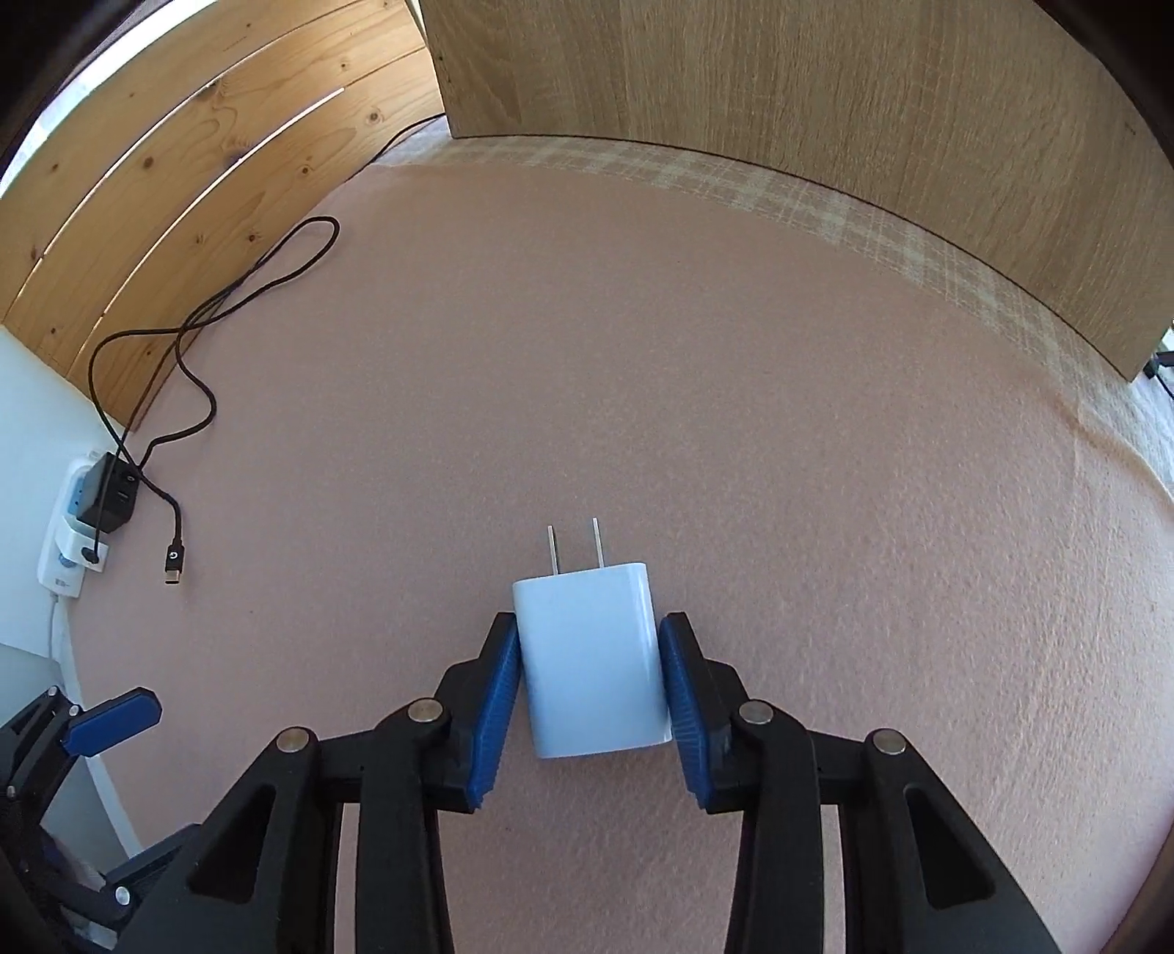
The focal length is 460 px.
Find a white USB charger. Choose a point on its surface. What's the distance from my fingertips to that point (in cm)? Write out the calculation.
Where the fingertips would meet: at (592, 635), depth ≈ 12.9 cm
White USB charger: at (588, 624), depth ≈ 10.5 cm
Ahead = object depth - fingertip depth = 10.5 - 12.9 = -2.4 cm
Right of the fingertips ≈ -0.1 cm
Down from the fingertips ≈ -1.0 cm
Distance = √(ahead² + right² + down²) = √((-2.4)² + (-0.1)² + (-1.0)²) = 2.6 cm
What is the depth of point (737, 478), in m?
0.132
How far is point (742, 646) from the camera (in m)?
0.116
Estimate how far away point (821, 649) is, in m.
0.111
